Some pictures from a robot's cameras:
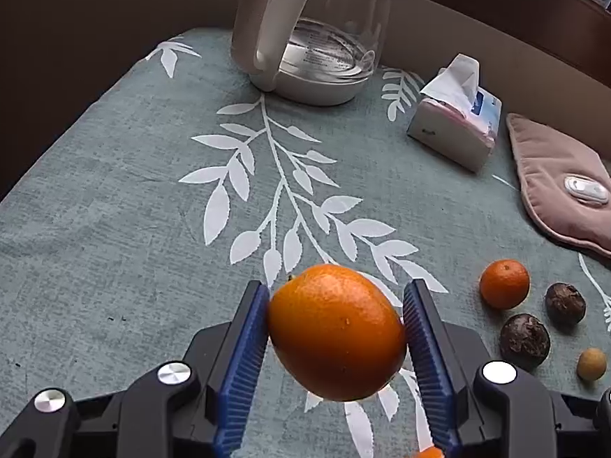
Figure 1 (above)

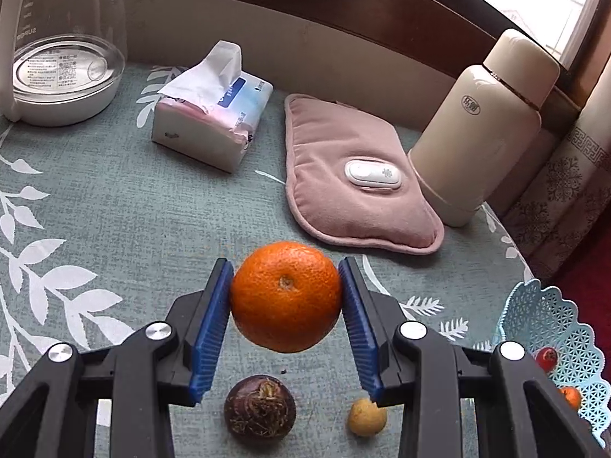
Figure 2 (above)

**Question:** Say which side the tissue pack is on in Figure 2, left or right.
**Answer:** Left.

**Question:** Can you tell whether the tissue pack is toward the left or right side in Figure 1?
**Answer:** Right.

